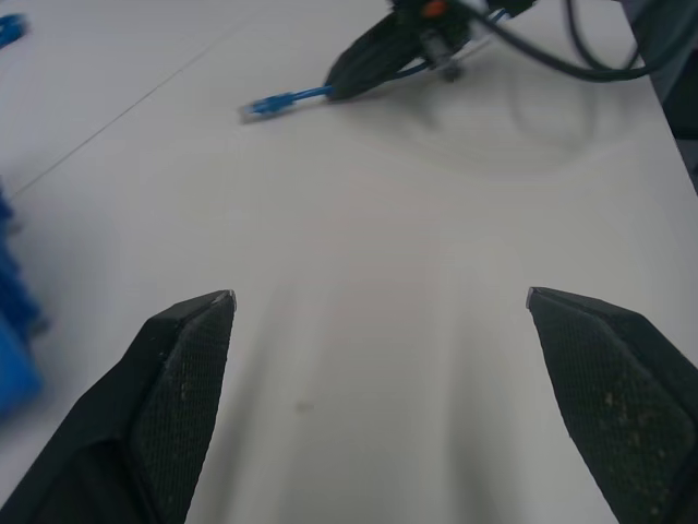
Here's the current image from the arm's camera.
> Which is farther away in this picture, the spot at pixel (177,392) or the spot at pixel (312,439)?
the spot at pixel (312,439)
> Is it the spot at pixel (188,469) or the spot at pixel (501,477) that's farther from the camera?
the spot at pixel (501,477)
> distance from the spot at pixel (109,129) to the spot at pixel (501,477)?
13.1 in
